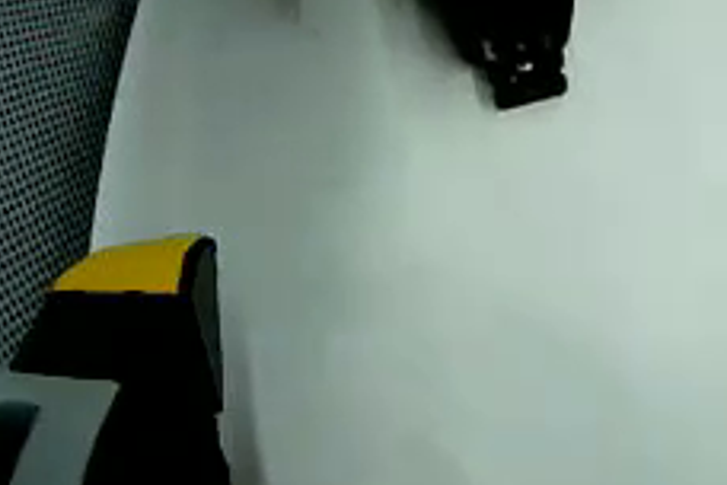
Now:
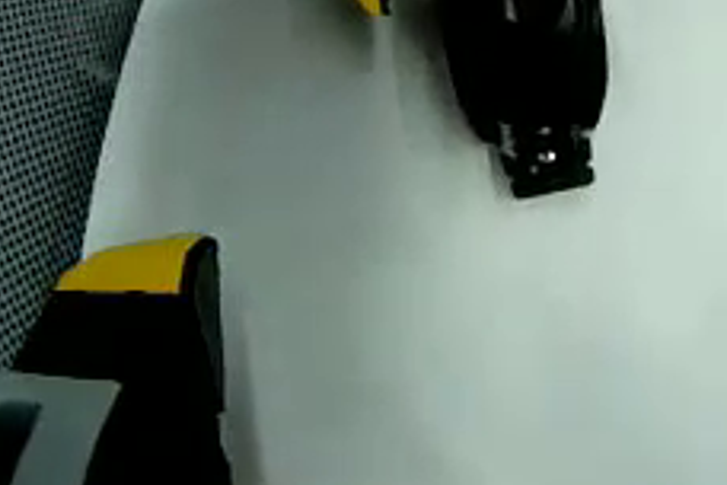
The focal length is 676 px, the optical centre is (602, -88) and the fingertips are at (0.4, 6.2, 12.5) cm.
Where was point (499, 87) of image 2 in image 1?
[477, 0]
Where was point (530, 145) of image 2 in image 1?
[509, 57]
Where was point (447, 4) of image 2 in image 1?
out of view
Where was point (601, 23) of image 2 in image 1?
out of view
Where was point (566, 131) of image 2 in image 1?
[540, 44]
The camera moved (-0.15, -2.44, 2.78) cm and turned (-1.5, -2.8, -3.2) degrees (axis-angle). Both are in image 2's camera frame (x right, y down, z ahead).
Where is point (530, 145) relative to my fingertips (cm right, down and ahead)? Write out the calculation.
Same point in image 1: (509, 57)
Lens distortion: small
With the camera's turn undone = (509, 57) rotated by (1.5, 2.8, 3.2) degrees = (535, 33)
Parallax in y = 33 − 145 = -112 px
Pixels from centre = 33 − (-88) = 121 px
Depth = (focal length × move down − pixels from centre × move ahead) ÷ parallax = (676 × (-2.44) − 121 × 2.78) ÷ (-112) = (-1649.44 − 336.38) ÷ (-112) = -1985.82 ÷ (-112) = 17.7 cm
Right of the camera ≈ -2.0 cm
Down from the camera ≈ 6.4 cm
From the fingertips = (right, down, depth) − fingertips = (-2.0, 6.4, 17.7) − (0.4, 6.2, 12.5) = (-2.4, 0.2, 5.2) cm
Is that point where the fingertips would close? no
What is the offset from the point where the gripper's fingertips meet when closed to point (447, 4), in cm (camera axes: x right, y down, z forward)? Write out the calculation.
Same point in image 1: out of view, so can't triangulate
Estimated depth ≈ 18.0 cm
Right of the camera = (x − centre x) × depth ÷ focal length = (447 − 602) × 18.0 ÷ 676 = -4.1 cm
Down from the camera = (y − centre y) × depth ÷ focal length = (4 − (-88)) × 18.0 ÷ 676 = 2.4 cm
From the fingertips = (right, down, depth) − fingertips = (-4.1, 2.4, 18.0) − (0.4, 6.2, 12.5) = (-4.5, -3.8, 5.5) cm
Is that point where the fingertips would close? no
